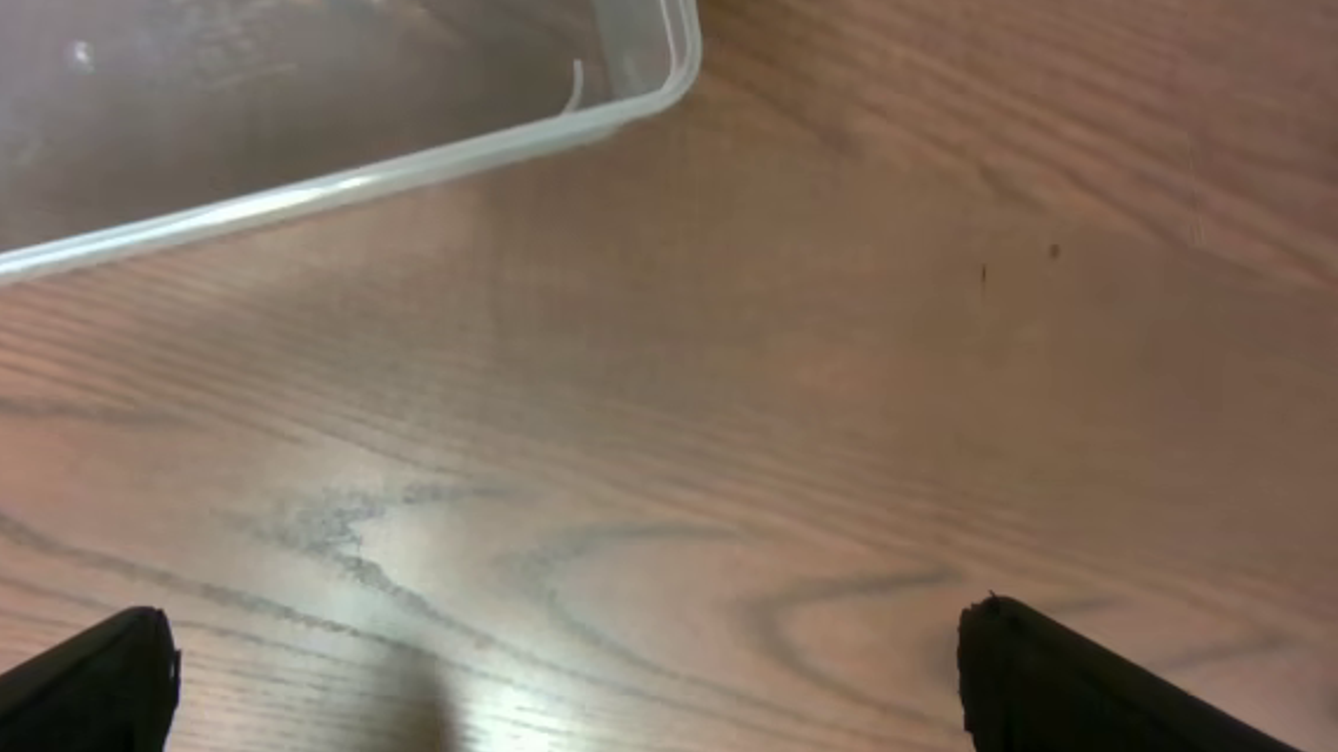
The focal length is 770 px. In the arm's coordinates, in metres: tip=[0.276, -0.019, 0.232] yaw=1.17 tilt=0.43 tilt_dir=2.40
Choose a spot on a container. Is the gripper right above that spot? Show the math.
Container: at (111, 99)
Spot straight below the gripper: (505, 414)
Offset right in the image ≈ -0.161 m
Offset up in the image ≈ 0.128 m
Image right, in the arm's axes = (cos(yaw), sin(yaw)) = (cos(1.17), sin(1.17)) = (0.390, 0.921)
Image up, in the arm's axes = (-sin(yaw), cos(yaw)) = (-0.921, 0.390)
Move = offset right × image right + offset up × image up = -0.161 × (0.390, 0.921) + 0.128 × (-0.921, 0.390) = (-0.181, -0.098) m
New position = tip + move = (0.276, -0.019) + (-0.181, -0.098) = (0.095, -0.117) m
Length of the move = √((-0.181)² + (-0.098)²) = 0.206 m
Lined up (within 0.02 m)? 0.206 ≥ 0.02, so no
